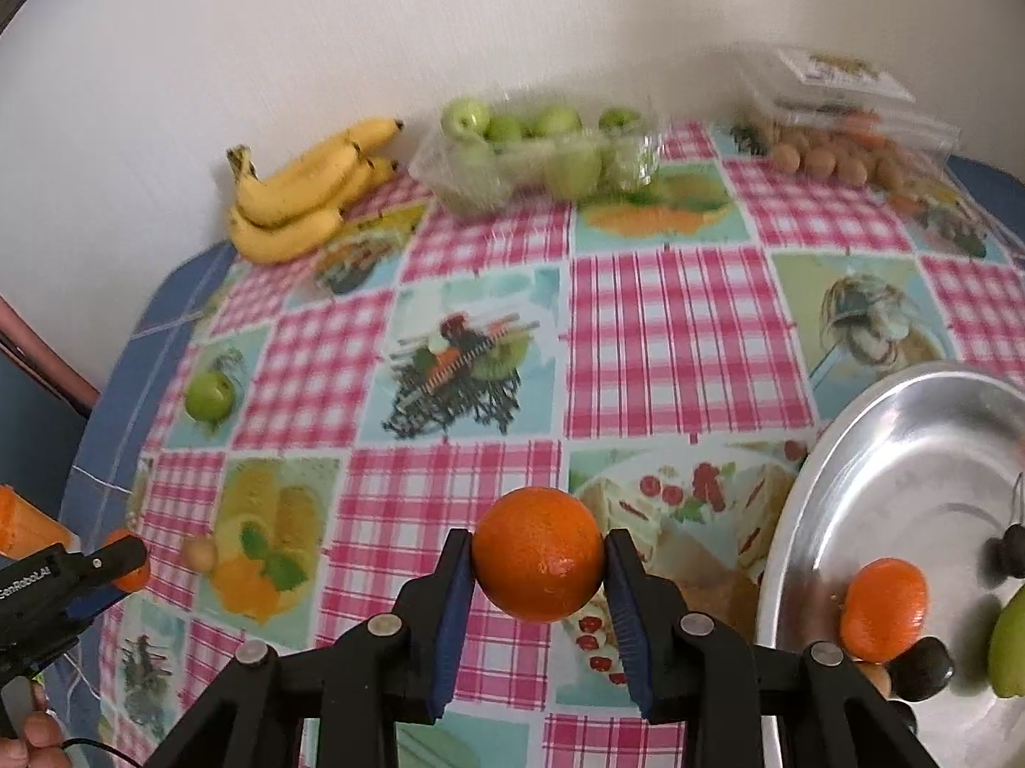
After rotating the picture a whole turn, is the tangerine @ [538, 545] on the left or right of the green fruit @ [212, 392]?
Answer: Right
If the image were wrongly displayed as its mirror image, which way would one look from the green fruit @ [212, 392] to find the tangerine @ [538, 545], left or right?
Answer: Left
Would a camera move just long enough to touch the green fruit @ [212, 392] be too short to touch the tangerine @ [538, 545]?
Answer: No
